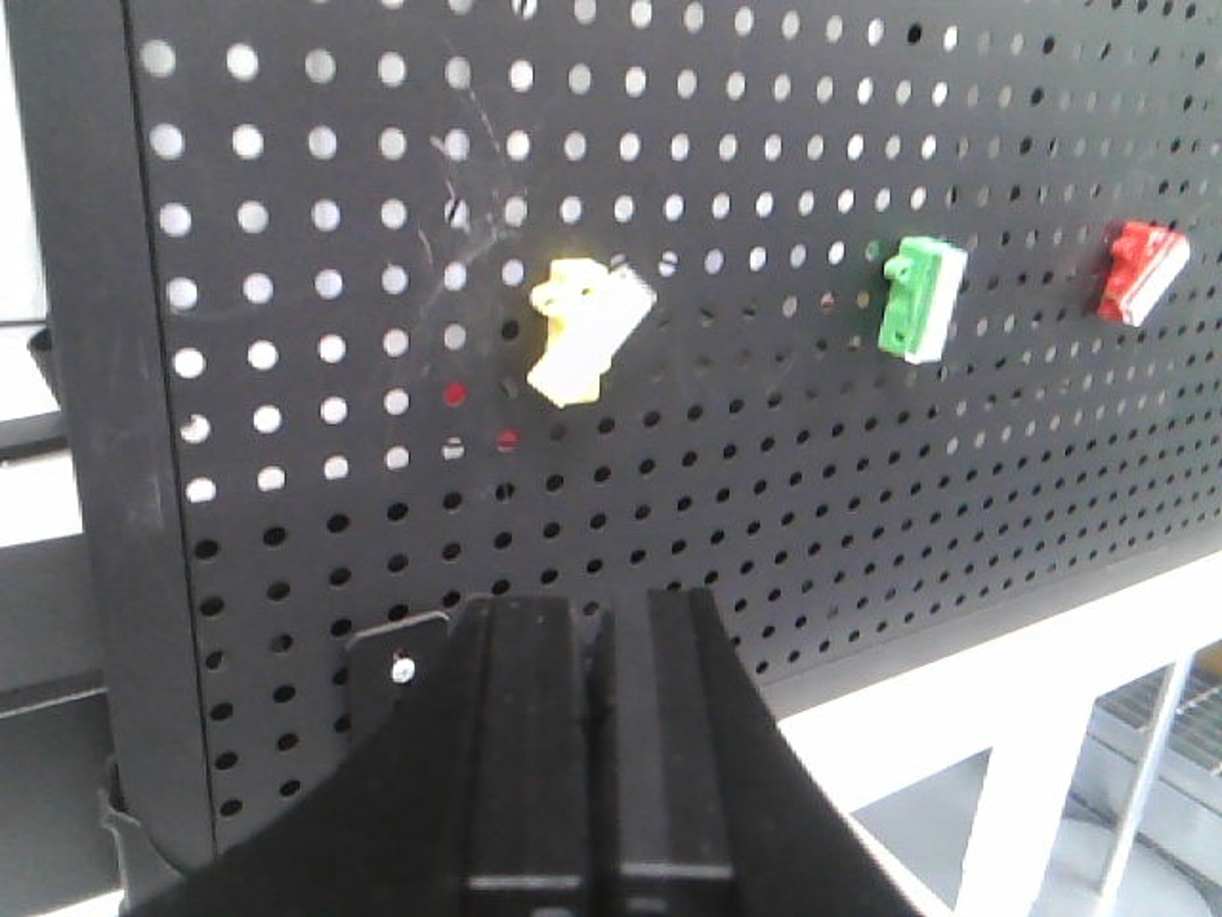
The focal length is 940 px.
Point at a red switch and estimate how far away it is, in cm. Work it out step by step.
Pixel: (1152, 253)
Endpoints: (1133, 325), (1156, 227)
Size in pixels = √((1156 − 1133)² + (325 − 227)²) = 101 px
Real size ≈ 3.8 cm
Depth = focal length × real size / size in pixels = 940 × 3.8 / 101 = 35.4 cm
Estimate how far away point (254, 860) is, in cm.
6.4
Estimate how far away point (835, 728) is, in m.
0.38
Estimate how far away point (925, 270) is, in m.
0.30
